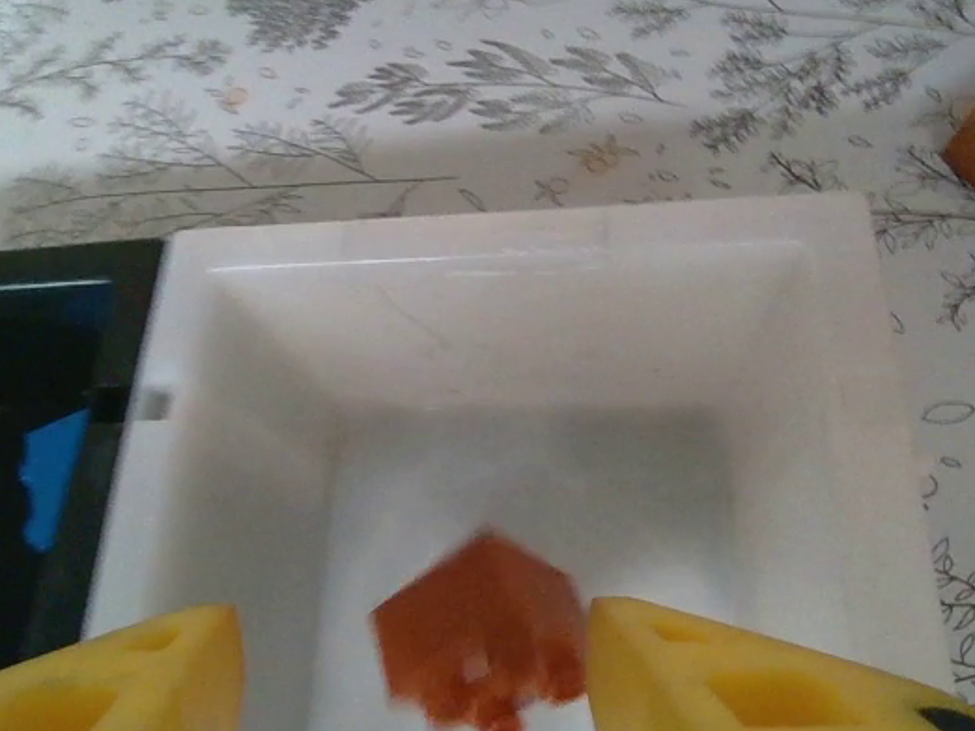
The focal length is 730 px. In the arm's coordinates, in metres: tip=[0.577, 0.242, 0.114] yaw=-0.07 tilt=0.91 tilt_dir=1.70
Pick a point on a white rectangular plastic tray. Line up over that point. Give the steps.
White rectangular plastic tray: pixel (550, 313)
Where the gripper would land: (505, 666)
Offset right in the image: about 0.021 m
Offset up in the image: about 0.059 m
Image right, in the arm's axes = (cos(yaw), sin(yaw)) = (cos(-0.07), sin(-0.07)) = (0.998, -0.070)
Image up, in the arm's axes = (-sin(yaw), cos(yaw)) = (0.070, 0.998)
Move = offset right * image right + offset up * image up = 0.021 * (0.998, -0.070) + 0.059 * (0.070, 0.998) = (0.025, 0.057) m
New position = tip + move = (0.577, 0.242) + (0.025, 0.057) = (0.602, 0.299) m
Distance to move = sqrt(0.025^2 + 0.057^2) = 0.062 m
Lined up before the move (within 0.02 m)? 0.062 >= 0.02, so no
